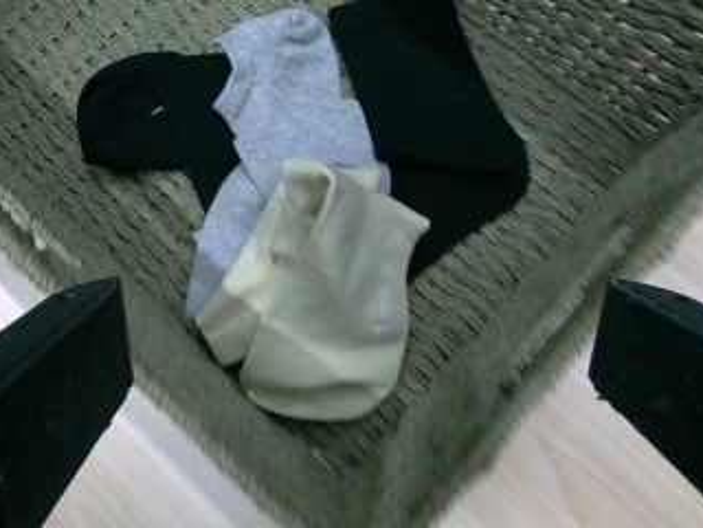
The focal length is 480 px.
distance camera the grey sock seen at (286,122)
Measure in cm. Somewhere near 25cm.
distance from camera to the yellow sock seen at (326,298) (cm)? Estimated at 23cm.
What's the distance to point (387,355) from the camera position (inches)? It's 10in away.
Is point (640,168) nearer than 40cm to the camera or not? yes
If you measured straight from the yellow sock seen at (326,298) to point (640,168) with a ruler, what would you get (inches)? About 6in, straight-line.
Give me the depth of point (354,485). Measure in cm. Depth: 22cm.
